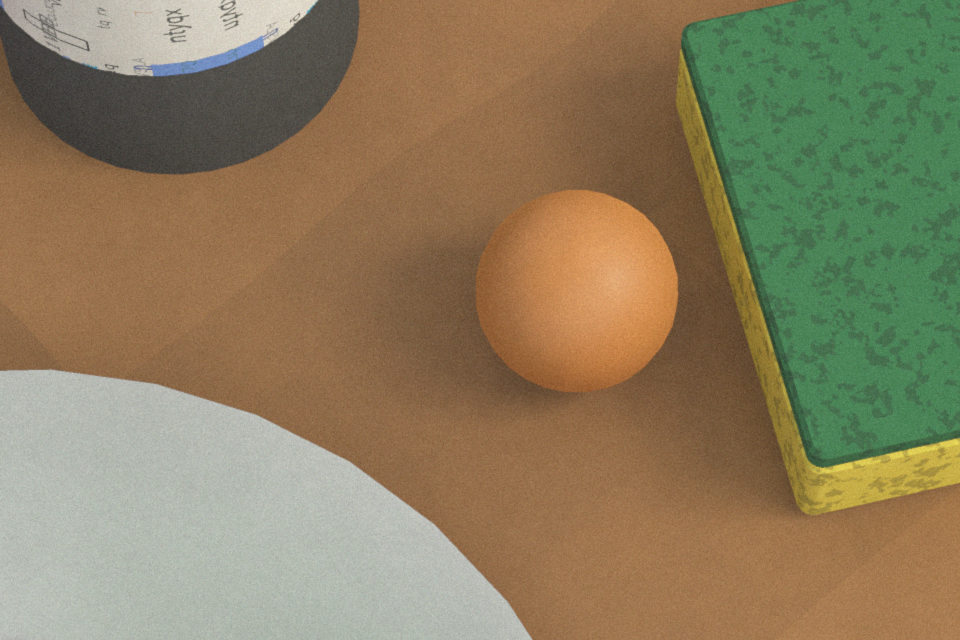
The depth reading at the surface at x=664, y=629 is 62 centimetres.
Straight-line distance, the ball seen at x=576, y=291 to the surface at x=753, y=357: 5 centimetres.
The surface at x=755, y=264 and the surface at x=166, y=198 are 13 centimetres apart.
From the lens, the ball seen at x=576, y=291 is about 61 centimetres away.
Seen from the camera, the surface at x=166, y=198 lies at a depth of 67 centimetres.
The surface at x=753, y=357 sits 65 centimetres from the camera.
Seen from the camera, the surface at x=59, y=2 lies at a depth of 62 centimetres.
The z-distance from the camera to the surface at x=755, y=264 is 63 centimetres.
